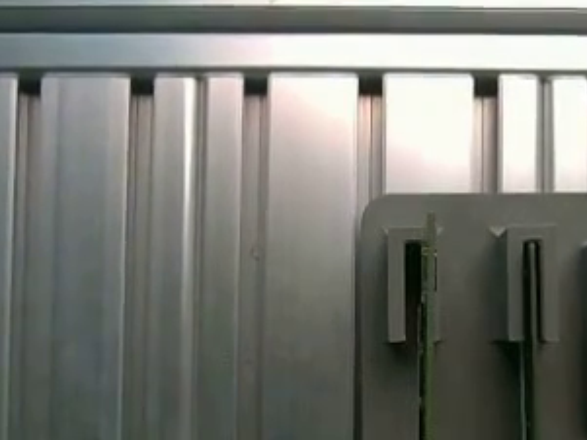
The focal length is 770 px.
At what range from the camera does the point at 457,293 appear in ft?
0.81

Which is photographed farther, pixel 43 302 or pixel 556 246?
pixel 43 302

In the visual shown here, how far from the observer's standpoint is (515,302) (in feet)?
0.74

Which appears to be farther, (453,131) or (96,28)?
(96,28)

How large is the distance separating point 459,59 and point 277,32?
6.5cm

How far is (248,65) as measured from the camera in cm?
27.9

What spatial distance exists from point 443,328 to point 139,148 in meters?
0.12

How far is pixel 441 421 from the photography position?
0.24m

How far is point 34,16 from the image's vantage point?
11.50 inches

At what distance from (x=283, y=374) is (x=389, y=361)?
0.04m

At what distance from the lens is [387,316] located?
0.825 ft

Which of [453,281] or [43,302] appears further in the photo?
[43,302]

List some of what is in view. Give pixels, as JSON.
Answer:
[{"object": "ram", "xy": [426, 402]}]

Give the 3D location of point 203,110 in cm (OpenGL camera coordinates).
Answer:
(-3.0, 3.8, -28.0)

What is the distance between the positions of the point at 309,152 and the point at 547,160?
0.08m

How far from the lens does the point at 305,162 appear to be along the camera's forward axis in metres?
0.27

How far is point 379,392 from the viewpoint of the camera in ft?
0.82

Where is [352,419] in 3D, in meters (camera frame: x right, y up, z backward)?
(0.020, -0.067, -0.252)
